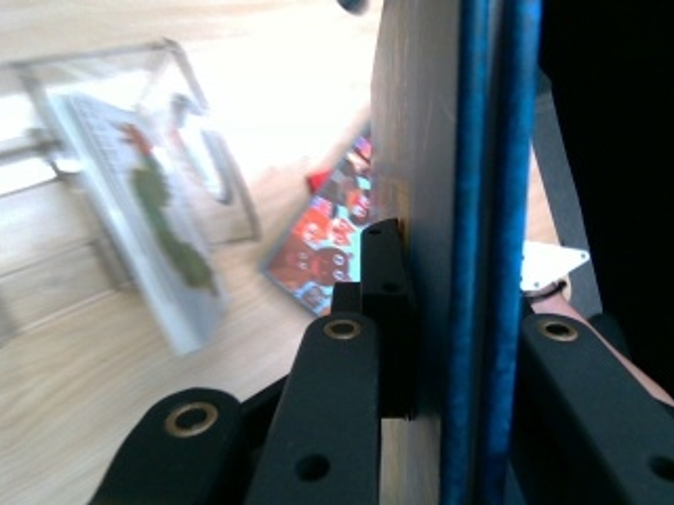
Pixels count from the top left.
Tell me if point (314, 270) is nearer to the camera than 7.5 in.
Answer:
no
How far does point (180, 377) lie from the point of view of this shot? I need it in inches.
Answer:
approximately 16.8 in
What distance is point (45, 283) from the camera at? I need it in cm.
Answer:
approximately 37.9 cm
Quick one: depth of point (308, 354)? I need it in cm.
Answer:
approximately 7.2 cm
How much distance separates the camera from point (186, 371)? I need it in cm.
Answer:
approximately 42.9 cm
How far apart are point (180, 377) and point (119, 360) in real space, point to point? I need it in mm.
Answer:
approximately 53 mm
